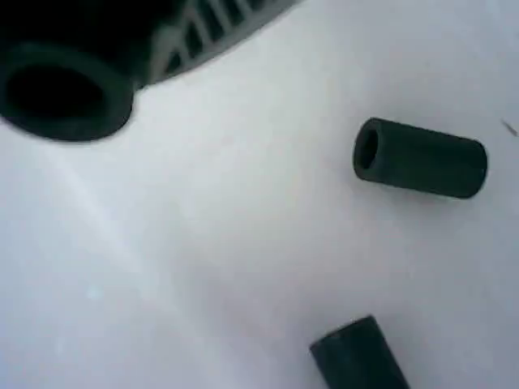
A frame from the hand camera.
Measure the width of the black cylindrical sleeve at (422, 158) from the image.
roughly 1.9 centimeters

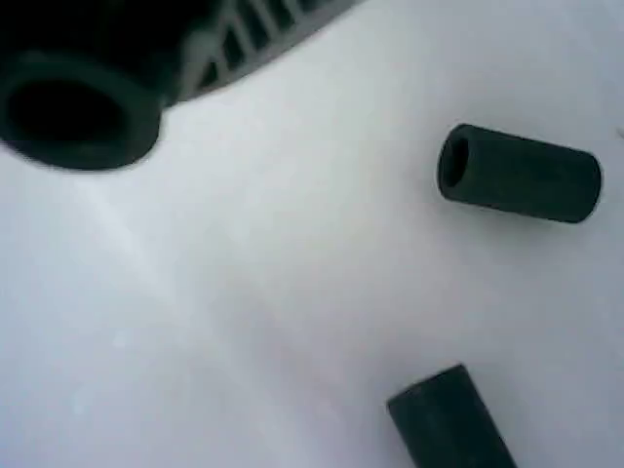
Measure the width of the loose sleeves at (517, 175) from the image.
roughly 1.9 centimeters

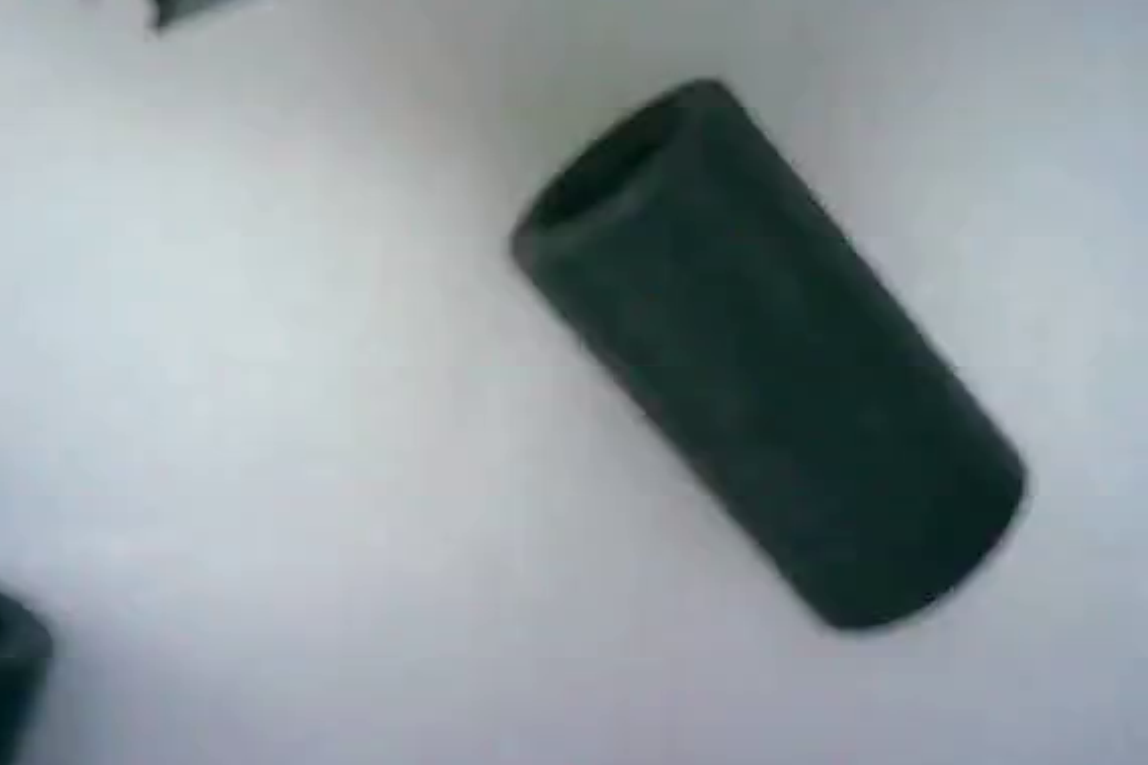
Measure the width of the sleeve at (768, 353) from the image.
roughly 1.9 centimeters

